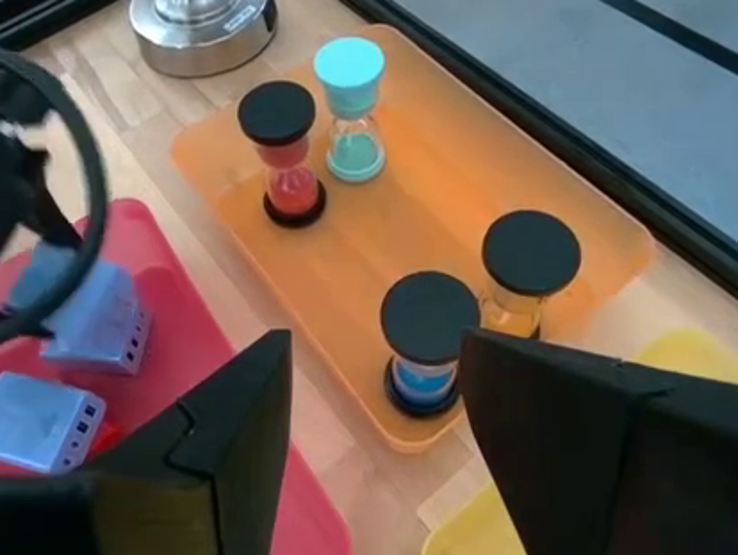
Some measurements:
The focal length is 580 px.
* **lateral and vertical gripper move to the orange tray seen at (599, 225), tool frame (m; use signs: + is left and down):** (-0.175, 0.064)
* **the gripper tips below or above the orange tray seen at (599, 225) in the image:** below
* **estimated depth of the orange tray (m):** 0.398
